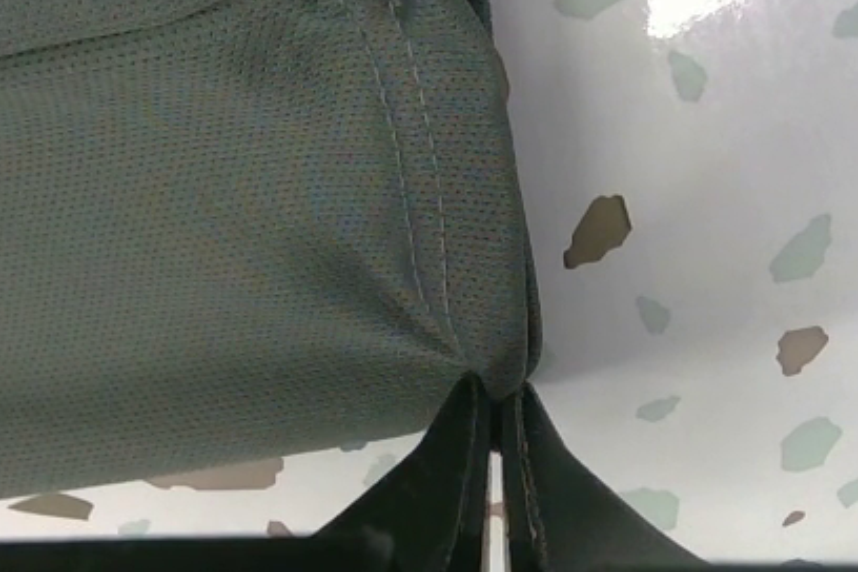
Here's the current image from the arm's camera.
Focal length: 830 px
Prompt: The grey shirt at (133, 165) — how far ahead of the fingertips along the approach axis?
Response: 2.1 centimetres.

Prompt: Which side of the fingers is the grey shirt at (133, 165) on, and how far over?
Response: Left 5.9 centimetres.

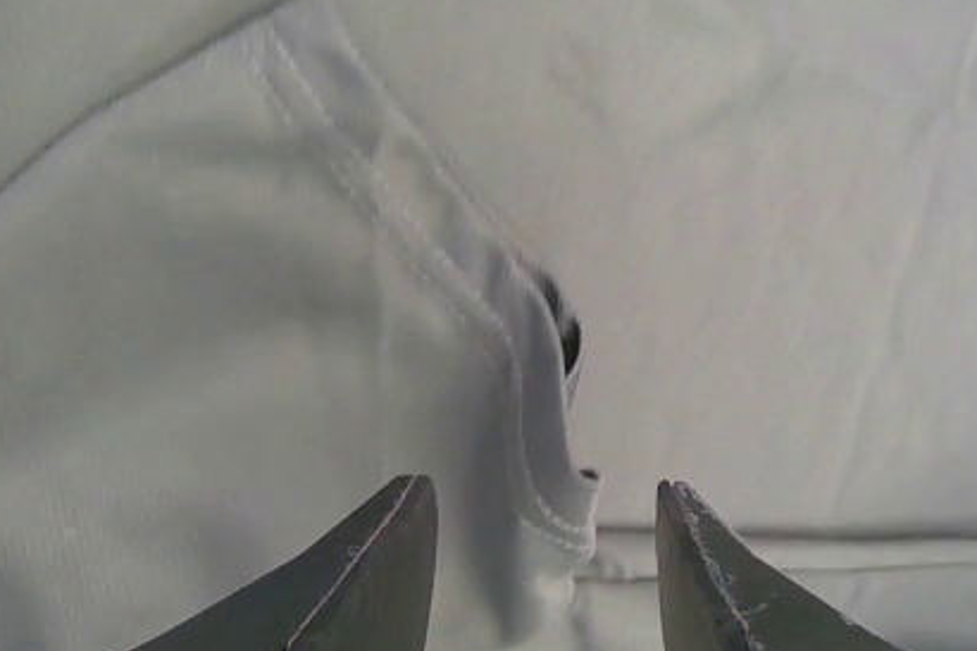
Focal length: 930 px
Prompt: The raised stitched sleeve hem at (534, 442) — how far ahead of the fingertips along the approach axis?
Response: 5.4 centimetres.

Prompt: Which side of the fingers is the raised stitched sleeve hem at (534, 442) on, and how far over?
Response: Left 0.6 centimetres.

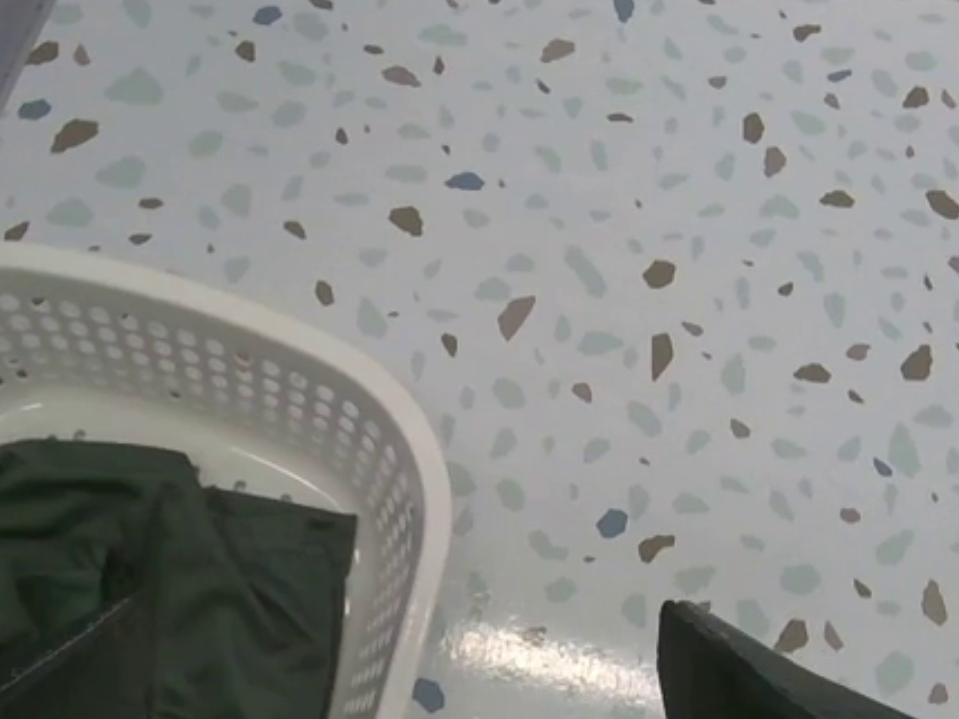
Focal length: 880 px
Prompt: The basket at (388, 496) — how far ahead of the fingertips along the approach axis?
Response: 14.6 centimetres.

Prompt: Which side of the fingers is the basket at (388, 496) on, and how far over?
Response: Left 1.5 centimetres.

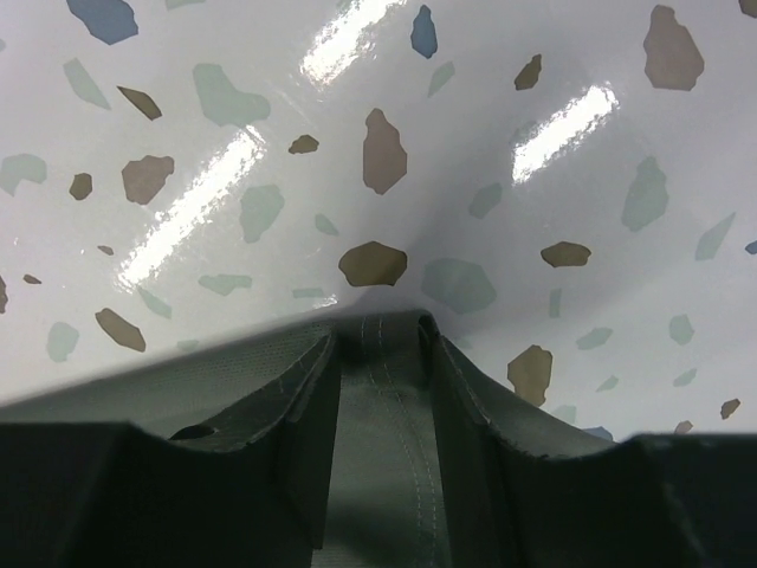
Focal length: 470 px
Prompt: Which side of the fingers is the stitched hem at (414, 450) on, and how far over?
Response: Right 1.1 centimetres.

